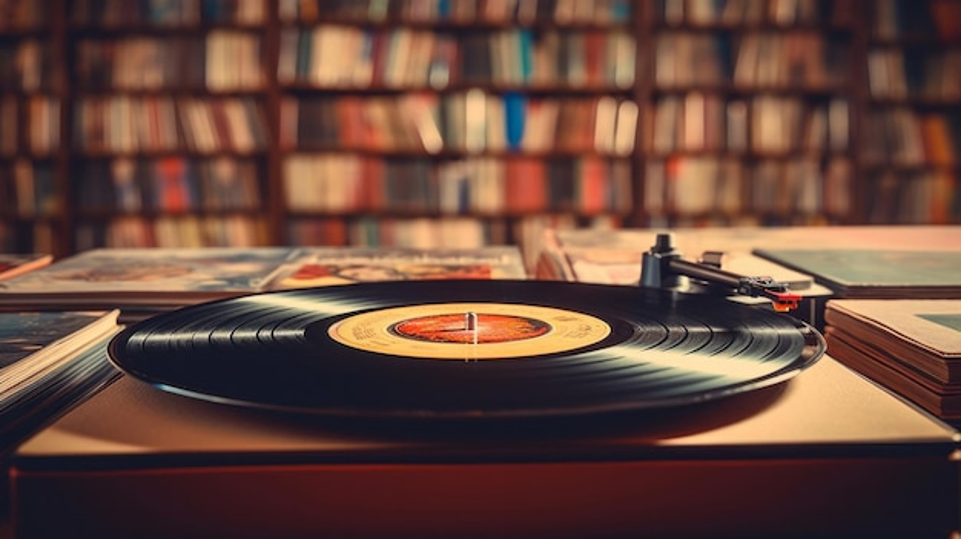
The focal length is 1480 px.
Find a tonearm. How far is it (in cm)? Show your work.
Location: (708, 272)
Endpoints: (642, 258), (800, 300)
Span in pixels = √((800 - 642)² + (300 - 258)²) = 163 px
Physical span ≈ 8.0 cm
Distance from the camera = focal length × physical span / span in pixels = 1480 × 8.0 / 163 = 72.6 cm
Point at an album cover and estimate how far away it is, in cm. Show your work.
Location: (401, 264)
Endpoints: (269, 286), (521, 261)
Span in pixels = √((521 - 269)² + (286 - 261)²) = 253 px
Physical span ≈ 16.0 cm
Distance from the camera = focal length × physical span / span in pixels = 1480 × 16.0 / 253 = 93.6 cm
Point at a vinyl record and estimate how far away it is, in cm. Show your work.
Location: (465, 349)
Endpoints: (109, 349), (822, 349)
Span in pixels = 822 - 109 = 713 px
Physical span ≈ 28.9 cm
Distance from the camera = focal length × physical span / span in pixels = 1480 × 28.9 / 713 = 60.0 cm
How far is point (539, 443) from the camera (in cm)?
50.7
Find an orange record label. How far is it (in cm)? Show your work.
Location: (468, 330)
Endpoints: (330, 330), (610, 330)
Span in pixels = 610 - 330 = 280 px
Physical span ≈ 12.2 cm
Distance from the camera = focal length × physical span / span in pixels = 1480 × 12.2 / 280 = 64.5 cm
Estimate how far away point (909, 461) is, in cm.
50.5
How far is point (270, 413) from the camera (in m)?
0.528
